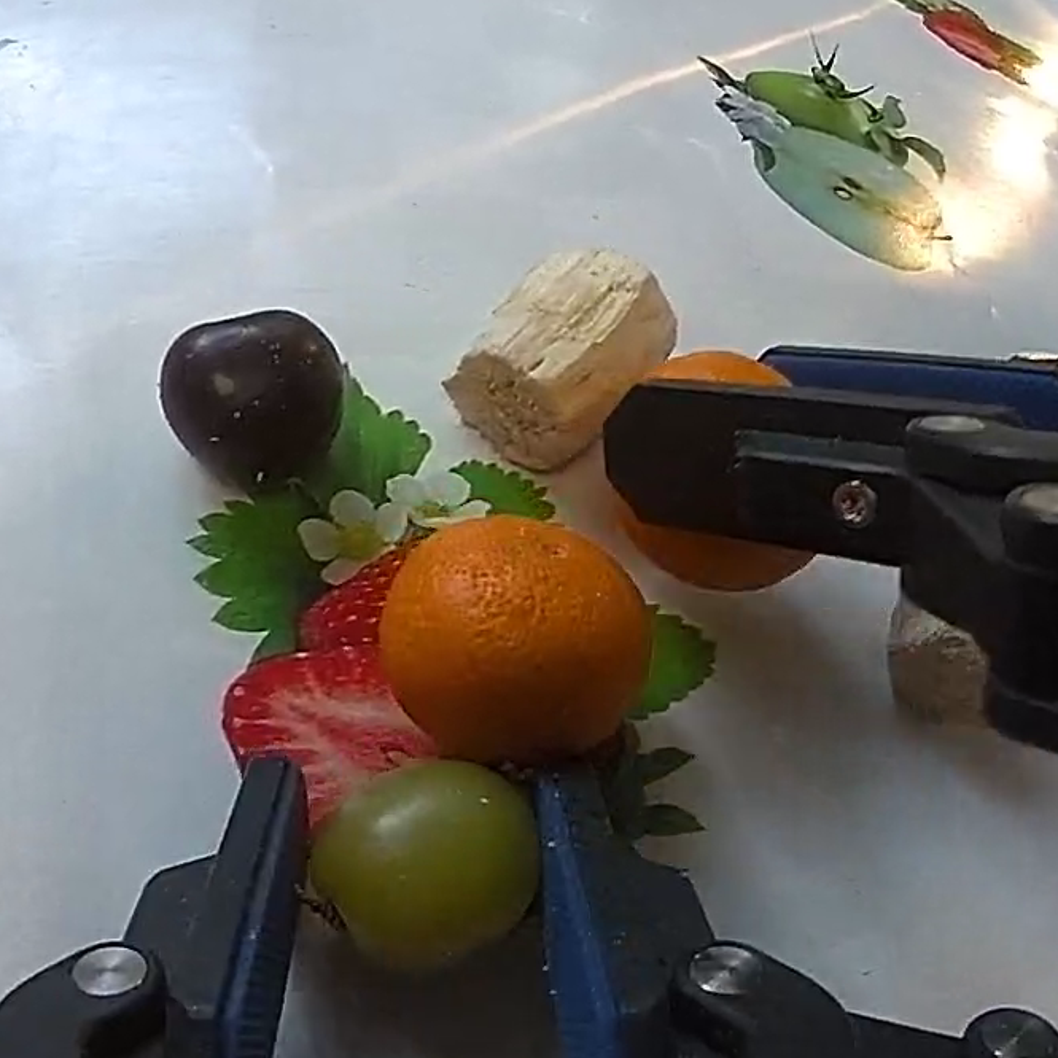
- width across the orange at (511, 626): 3.5 centimeters
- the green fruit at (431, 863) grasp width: 2.5 centimeters
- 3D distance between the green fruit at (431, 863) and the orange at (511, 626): 3.0 centimeters
